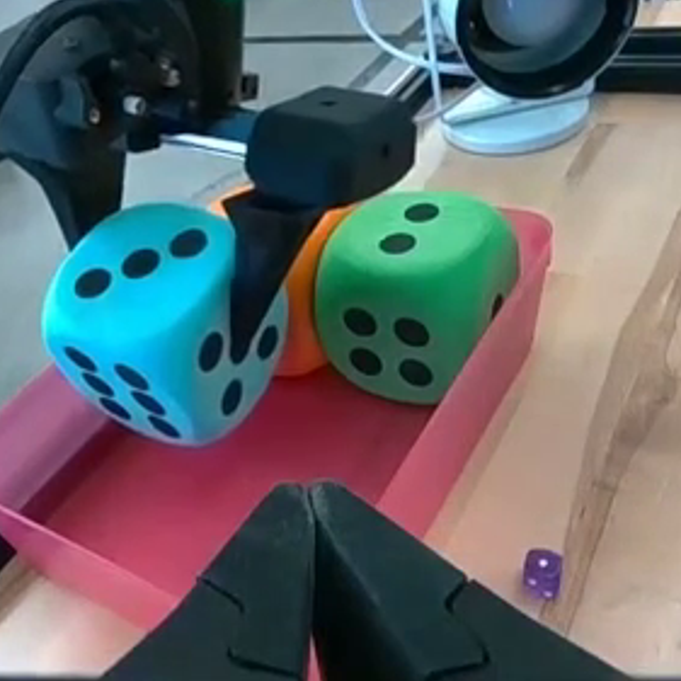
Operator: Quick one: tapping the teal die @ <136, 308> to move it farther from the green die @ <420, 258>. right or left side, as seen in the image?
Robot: right
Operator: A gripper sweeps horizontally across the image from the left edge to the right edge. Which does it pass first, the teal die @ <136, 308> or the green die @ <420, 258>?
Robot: the teal die
